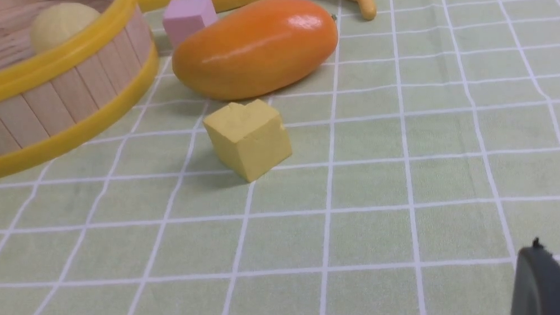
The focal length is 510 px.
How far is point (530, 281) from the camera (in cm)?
9.8
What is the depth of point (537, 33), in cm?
41.2
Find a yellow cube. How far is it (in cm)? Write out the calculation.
Pixel: (245, 127)
Edge pixels: (231, 103), (268, 170)
Size in the image = √((268 - 231)² + (170 - 103)²) = 77 px
True size ≈ 4.9 cm
Depth = focal length × true size / size in the image = 510 × 4.9 / 77 = 32.5 cm
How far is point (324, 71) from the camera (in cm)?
40.4
